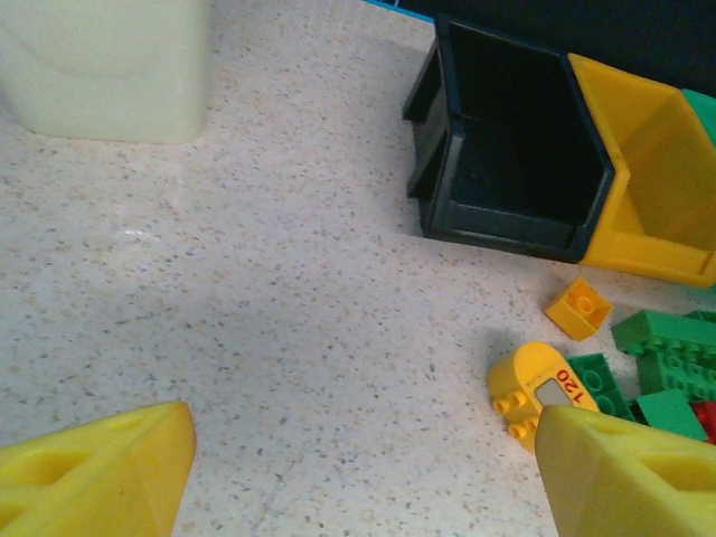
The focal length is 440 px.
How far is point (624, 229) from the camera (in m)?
0.38
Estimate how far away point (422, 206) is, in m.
0.33
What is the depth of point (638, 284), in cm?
35.7
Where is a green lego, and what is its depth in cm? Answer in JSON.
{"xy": [593, 369], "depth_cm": 27.7}
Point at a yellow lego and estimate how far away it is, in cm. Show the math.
Location: (530, 379)
Opposite edges: (501, 414), (572, 370)
Apparent size = sqrt((572 - 501)**2 + (414 - 370)**2) = 84 px
Real size ~ 4.9 cm
Distance from the camera = focal length * real size / apparent size = 440 * 4.9 / 84 = 25.7 cm
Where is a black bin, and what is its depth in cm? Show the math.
Location: (512, 176)
Opposite edges: (404, 115), (610, 182)
Apparent size = sqrt((610 - 404)**2 + (182 - 115)**2) = 217 px
Real size ~ 17.4 cm
Distance from the camera = focal length * real size / apparent size = 440 * 17.4 / 217 = 35.3 cm
